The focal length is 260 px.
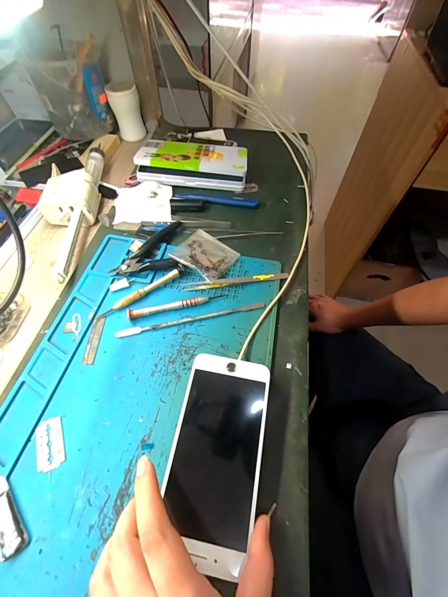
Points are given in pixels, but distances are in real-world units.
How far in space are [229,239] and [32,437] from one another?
0.308m

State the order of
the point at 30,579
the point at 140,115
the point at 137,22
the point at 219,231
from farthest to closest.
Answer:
the point at 140,115 > the point at 137,22 > the point at 219,231 > the point at 30,579

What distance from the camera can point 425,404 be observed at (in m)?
0.447

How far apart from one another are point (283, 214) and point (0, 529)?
44.6 centimetres

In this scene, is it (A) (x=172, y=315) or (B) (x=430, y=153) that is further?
(B) (x=430, y=153)

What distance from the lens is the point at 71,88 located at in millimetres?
422

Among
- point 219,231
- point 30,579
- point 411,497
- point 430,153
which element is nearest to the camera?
point 30,579

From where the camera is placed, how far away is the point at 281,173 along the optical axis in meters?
0.443

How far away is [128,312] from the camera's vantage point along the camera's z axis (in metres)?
0.298

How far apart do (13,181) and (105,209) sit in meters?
0.162

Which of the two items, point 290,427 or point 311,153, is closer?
point 290,427

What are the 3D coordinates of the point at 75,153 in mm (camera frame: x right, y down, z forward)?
(-266, -261, 473)

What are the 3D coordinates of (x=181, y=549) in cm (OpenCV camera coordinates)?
(-2.5, 14.9, 15.6)

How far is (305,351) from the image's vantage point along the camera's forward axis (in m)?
0.287

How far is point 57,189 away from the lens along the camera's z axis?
14.31 inches

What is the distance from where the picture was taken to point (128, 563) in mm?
160

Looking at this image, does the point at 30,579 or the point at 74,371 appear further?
the point at 74,371

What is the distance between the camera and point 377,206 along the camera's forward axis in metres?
0.846

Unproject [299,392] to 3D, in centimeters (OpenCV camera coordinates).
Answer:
(7.5, 9.4, 26.3)

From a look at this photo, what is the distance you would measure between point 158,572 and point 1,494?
15.8cm

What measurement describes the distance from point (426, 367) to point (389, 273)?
39.6 centimetres

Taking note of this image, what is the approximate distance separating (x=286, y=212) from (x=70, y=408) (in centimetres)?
37.1

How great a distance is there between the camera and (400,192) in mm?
720
